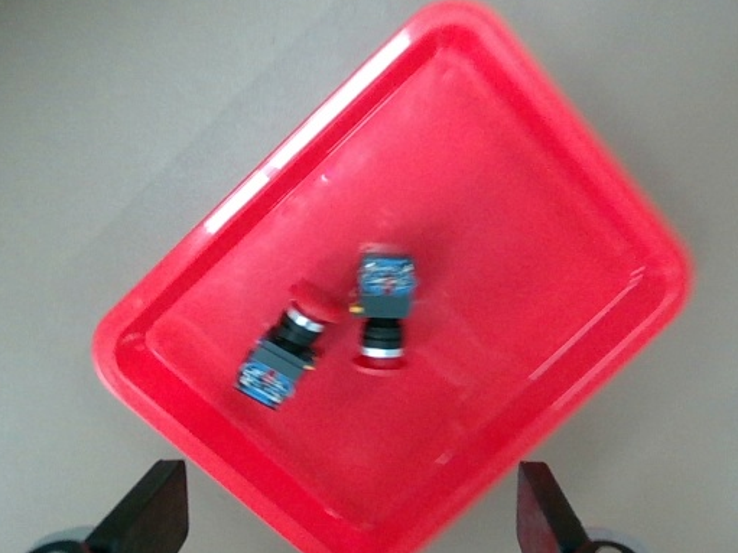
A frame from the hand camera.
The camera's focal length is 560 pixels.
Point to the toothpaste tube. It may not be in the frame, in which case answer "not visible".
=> not visible
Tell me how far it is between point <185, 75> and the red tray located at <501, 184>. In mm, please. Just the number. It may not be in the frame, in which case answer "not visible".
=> 215
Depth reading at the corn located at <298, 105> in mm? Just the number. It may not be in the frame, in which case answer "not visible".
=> not visible
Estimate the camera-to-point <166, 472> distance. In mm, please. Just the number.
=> 142
